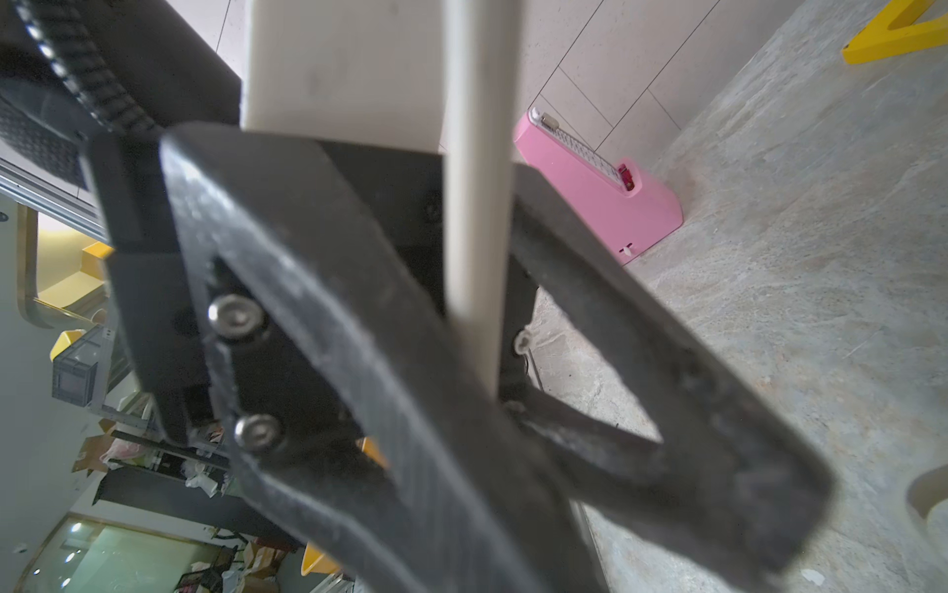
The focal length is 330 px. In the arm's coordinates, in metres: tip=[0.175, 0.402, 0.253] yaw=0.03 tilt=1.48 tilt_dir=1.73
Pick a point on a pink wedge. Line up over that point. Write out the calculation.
Pink wedge: at (604, 195)
Where the gripper would land: (461, 504)
Error right in the picture ≈ 0.082 m
Error up in the picture ≈ 0.338 m
Picture right, in the arm's axes = (cos(yaw), sin(yaw)) = (cos(0.03), sin(0.03)) = (1.000, 0.030)
Picture up, in the arm's axes = (-sin(yaw), cos(yaw)) = (-0.030, 1.000)
Move = error right · picture right + error up · picture up = 0.082 · (1.000, 0.030) + 0.338 · (-0.030, 1.000) = (0.072, 0.340) m
Goal = tip + move = (0.175, 0.402) + (0.072, 0.340) = (0.247, 0.742) m
Distance to move = √(0.072² + 0.340²) = 0.348 m
Lined up before moving (within 0.02 m)? 0.348 ≥ 0.02, so no
